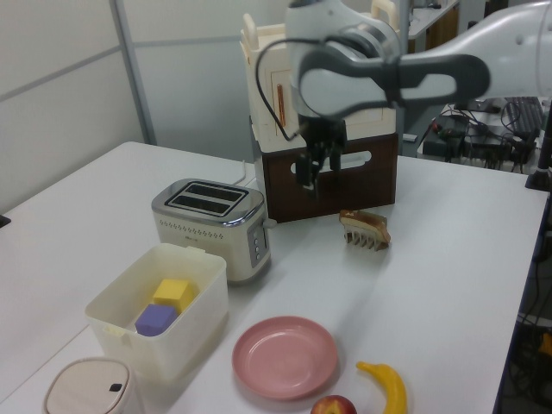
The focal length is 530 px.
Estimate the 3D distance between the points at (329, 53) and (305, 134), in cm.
22.7
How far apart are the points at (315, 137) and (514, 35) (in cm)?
37.4
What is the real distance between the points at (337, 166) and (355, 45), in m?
0.34
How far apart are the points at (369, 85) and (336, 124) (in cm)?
22.2
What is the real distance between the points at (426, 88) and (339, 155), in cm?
37.0
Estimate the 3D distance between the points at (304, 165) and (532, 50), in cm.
41.3
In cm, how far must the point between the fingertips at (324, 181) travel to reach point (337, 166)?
4.4
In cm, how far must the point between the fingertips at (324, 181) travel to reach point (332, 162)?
4.6
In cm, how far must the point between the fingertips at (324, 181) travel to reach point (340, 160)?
5.1
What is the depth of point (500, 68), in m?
0.61
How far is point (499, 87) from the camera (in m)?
0.63
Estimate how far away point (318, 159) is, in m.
0.94
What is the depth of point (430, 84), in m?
0.64
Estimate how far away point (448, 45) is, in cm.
63.6
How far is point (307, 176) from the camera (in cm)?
92.1
